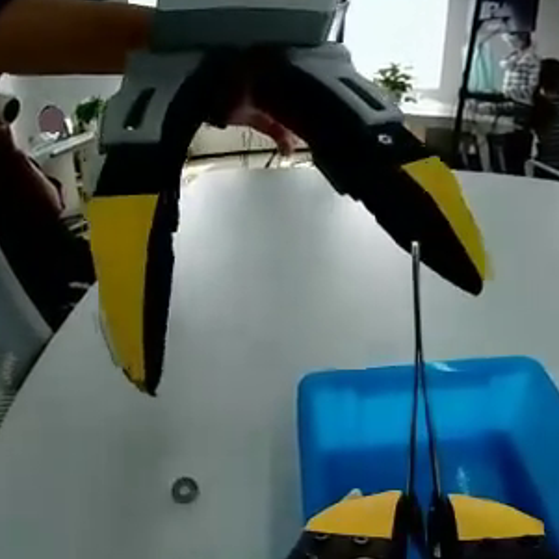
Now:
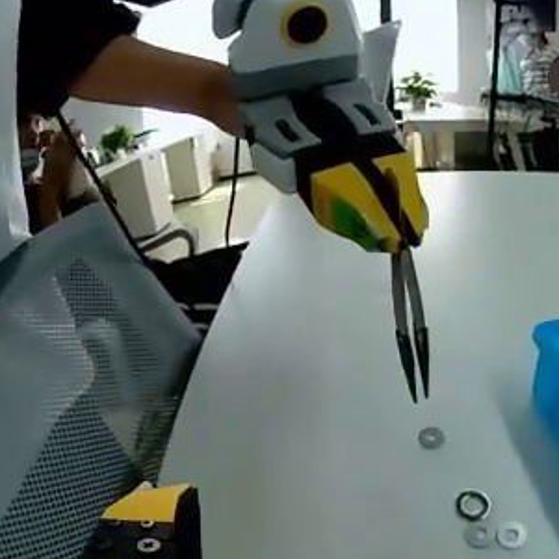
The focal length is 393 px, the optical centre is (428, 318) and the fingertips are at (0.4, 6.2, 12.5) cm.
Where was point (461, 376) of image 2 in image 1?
[249, 417]
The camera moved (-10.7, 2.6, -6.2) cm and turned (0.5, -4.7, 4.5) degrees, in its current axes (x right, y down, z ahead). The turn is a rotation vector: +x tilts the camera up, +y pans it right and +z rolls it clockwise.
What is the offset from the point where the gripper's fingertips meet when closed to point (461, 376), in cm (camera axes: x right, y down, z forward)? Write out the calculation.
Same point in image 1: (249, 417)
Lens distortion: too large to triangulate
Depth by eye ≈ 28.0 cm
Right of the camera = (x - centre x) * depth / focal length = (461 - 428) * 28.0 / 393 = 2.4 cm
Down from the camera = (y - centre y) * depth / focal length = (376 - 318) * 28.0 / 393 = 4.1 cm
Offset = (right, down, depth) - fingertips = (2.4, 4.1, 28.0) - (0.4, 6.2, 12.5) = (2.0, -2.1, 15.5) cm
Would closing now pinch that exact spot? no
